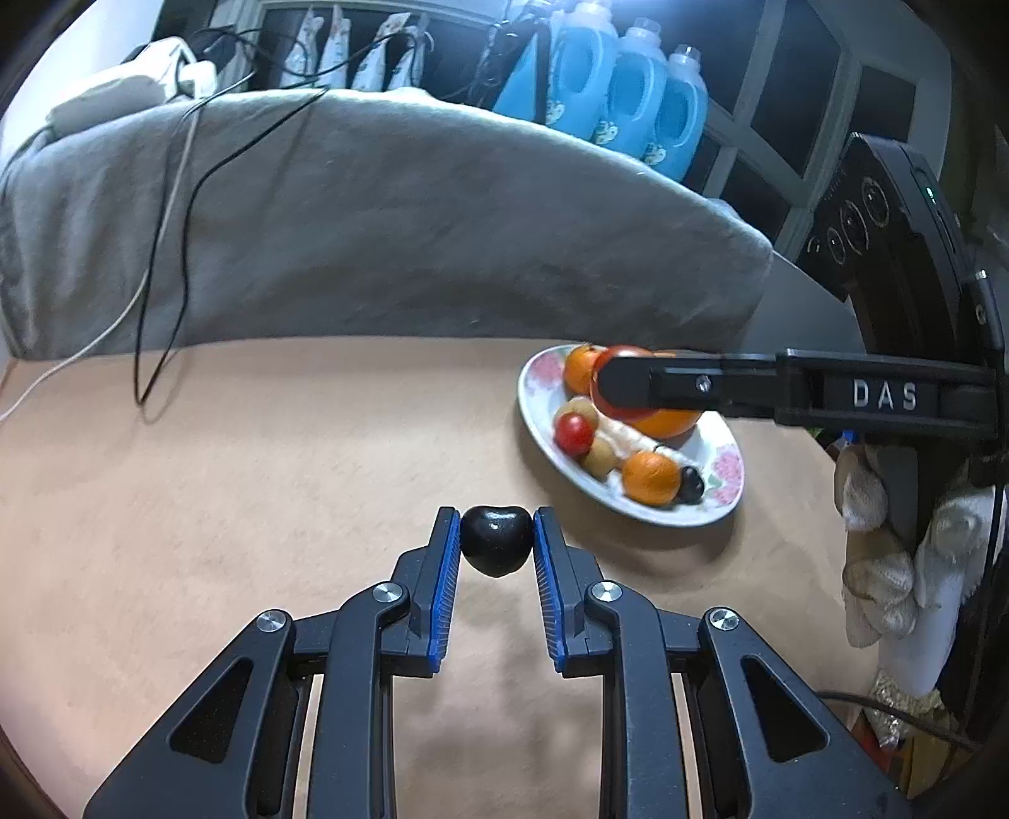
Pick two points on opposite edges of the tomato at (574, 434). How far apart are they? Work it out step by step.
Physical size ~ 2.3 cm
Edges: (554, 430), (592, 439)
Apparent size = sqrt((592 - 554)**2 + (439 - 430)**2) = 39 px
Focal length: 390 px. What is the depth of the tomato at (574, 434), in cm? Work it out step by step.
Distance from the camera = focal length * physical size / apparent size = 390 * 2.3 / 39 = 23.0 cm
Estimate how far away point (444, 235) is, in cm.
26.0
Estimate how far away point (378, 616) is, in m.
0.071
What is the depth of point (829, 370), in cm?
6.1
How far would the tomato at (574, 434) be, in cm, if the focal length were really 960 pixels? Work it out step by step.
Distance from the camera = focal length * physical size / apparent size = 960 * 2.3 / 39 = 56.6 cm
